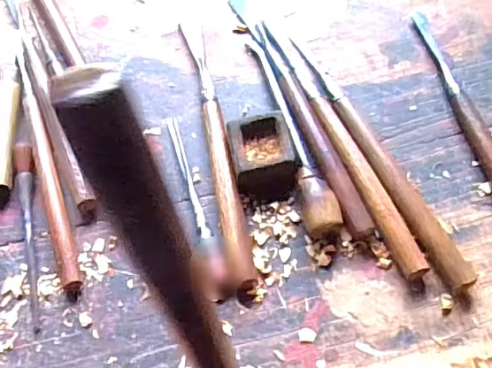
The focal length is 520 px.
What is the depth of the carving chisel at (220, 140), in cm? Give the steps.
Opposite edges: (188, 23), (246, 279)
Physical size ≈ 20.8 cm
Apparent size = √((246 − 188)² + (279 − 23)²) = 262 px
Depth = focal length × physical size ÷ apparent size = 520 × 20.8 ÷ 262 = 41.3 cm
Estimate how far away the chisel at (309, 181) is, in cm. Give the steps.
Opposite edges: (254, 39), (321, 238)
Physical size ≈ 16.4 cm
Apparent size = √((321 − 254)² + (238 − 39)²) = 210 px
Depth = focal length × physical size ÷ apparent size = 520 × 16.4 ÷ 210 = 40.6 cm
